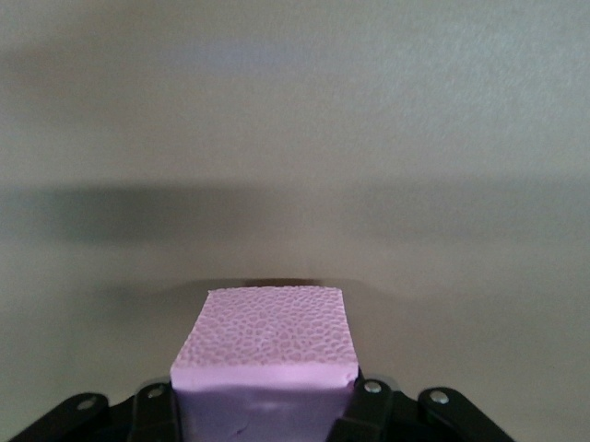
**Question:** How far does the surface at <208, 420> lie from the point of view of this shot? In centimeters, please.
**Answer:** around 11.0 centimeters

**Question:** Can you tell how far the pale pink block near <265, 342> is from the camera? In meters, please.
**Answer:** around 0.120 meters

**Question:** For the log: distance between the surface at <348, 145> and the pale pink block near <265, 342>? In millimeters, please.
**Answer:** around 100 millimeters

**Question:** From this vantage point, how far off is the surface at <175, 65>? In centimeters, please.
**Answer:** around 16.8 centimeters

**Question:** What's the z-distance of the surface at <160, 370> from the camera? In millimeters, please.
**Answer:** around 208 millimeters

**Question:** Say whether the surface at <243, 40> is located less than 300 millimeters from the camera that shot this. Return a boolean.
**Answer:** true

